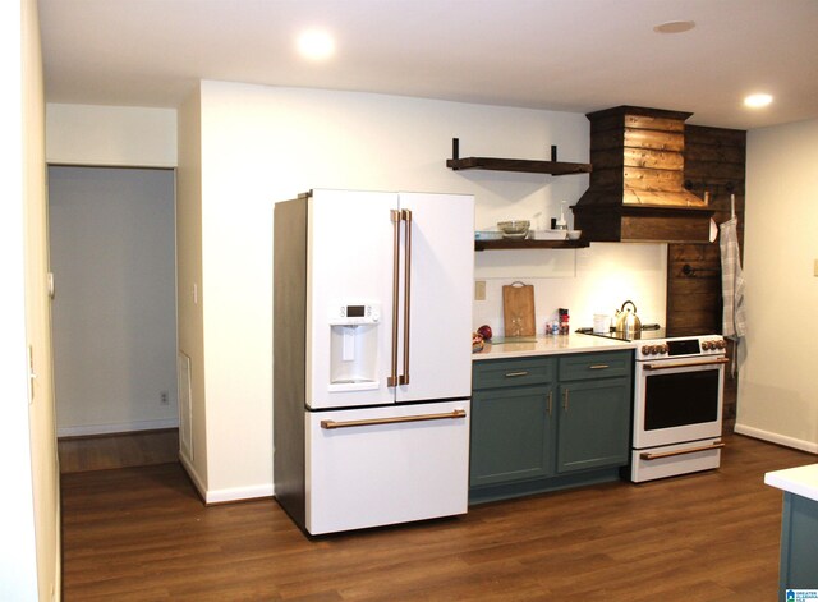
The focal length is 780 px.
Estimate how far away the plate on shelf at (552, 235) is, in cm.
507.4
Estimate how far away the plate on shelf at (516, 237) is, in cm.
496.9
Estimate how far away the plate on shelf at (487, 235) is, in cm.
497.7
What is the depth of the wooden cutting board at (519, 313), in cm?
522.7
